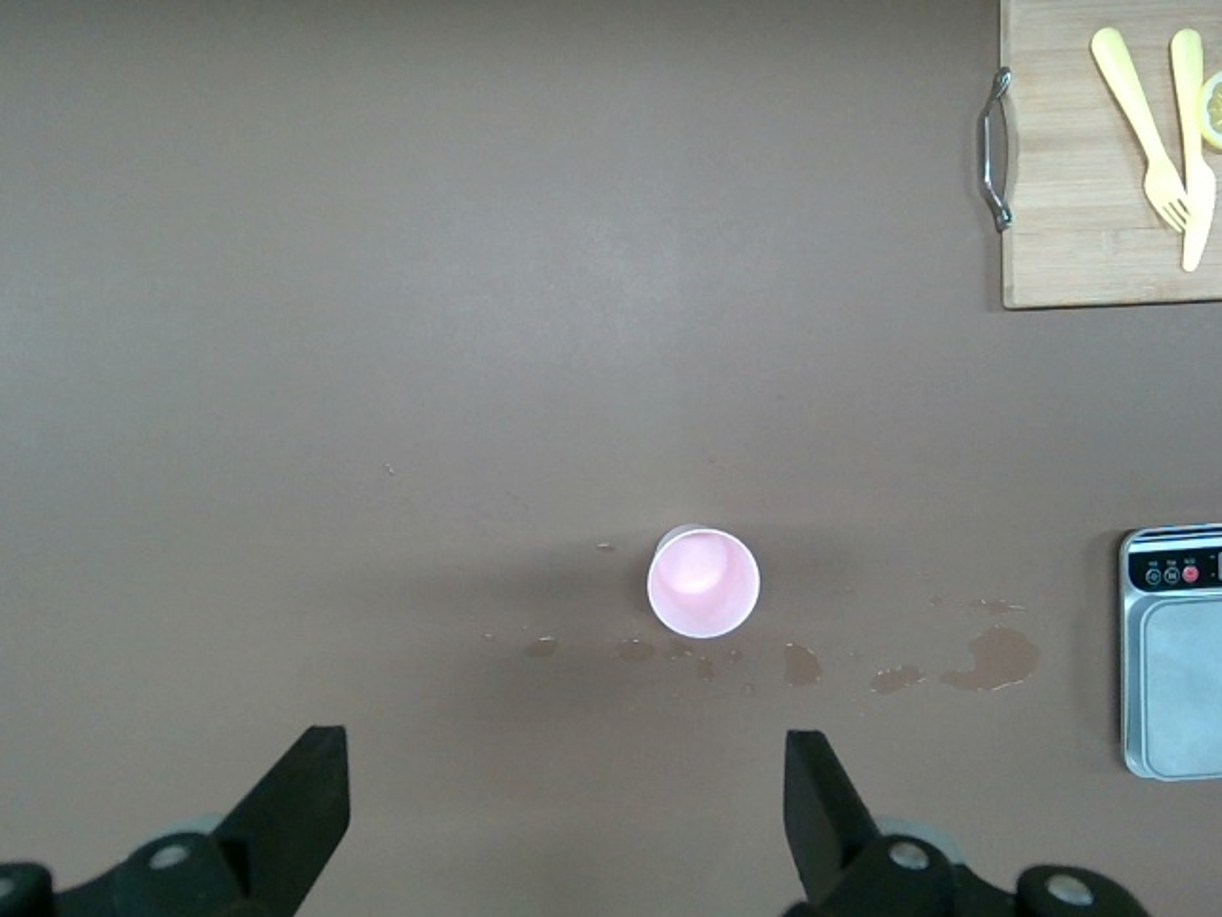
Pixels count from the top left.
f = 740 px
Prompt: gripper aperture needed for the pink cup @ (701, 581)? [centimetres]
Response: 8.3 centimetres

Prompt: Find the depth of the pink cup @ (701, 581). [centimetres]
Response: 58.2 centimetres

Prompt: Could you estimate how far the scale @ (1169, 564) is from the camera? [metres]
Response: 0.572 metres

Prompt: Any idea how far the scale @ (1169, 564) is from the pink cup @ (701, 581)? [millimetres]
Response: 365 millimetres

